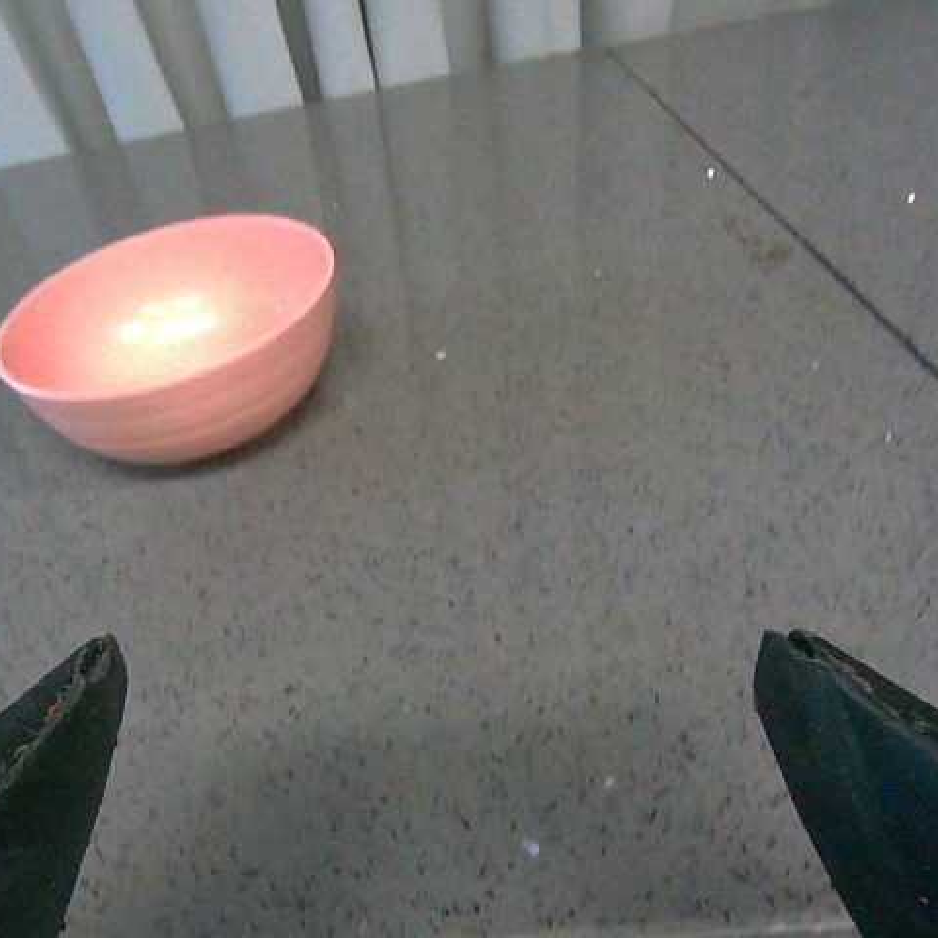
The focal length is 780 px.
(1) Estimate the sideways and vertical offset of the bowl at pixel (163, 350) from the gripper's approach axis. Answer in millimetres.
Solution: Left 97 millimetres, down 59 millimetres
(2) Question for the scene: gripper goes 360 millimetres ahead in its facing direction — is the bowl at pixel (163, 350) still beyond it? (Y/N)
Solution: N
